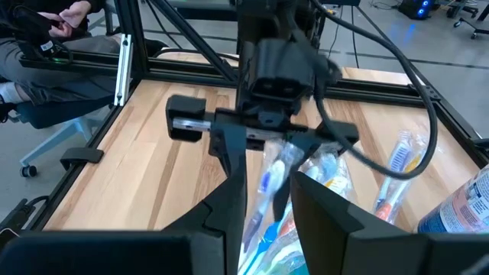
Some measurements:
### up or down in the cam view to aim at the wrapped toothbrush seen at (267,190)
[A] down
[B] up
[A]

### How far must you still advance to be level with the wrapped toothbrush seen at (267,190)?
[A] 0.078 m
[B] 0.036 m
[C] 0.170 m
[A]

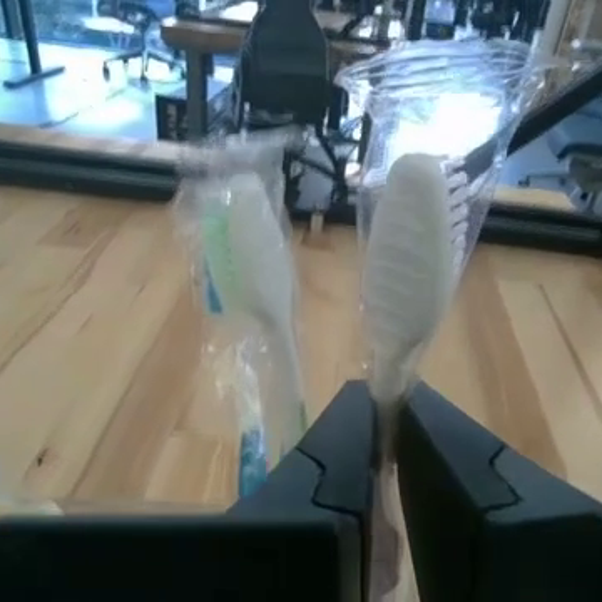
### up or down in the cam view to aim at the white wrapped toothbrush seen at (403,251)
[A] down
[B] up
[B]

